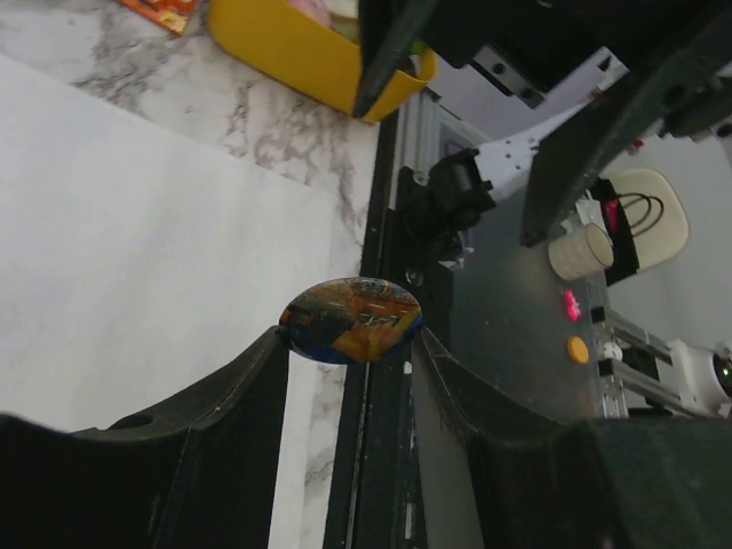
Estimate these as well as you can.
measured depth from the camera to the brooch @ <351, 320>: 0.13 m
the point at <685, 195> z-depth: 1.70 m
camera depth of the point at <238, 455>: 0.09 m
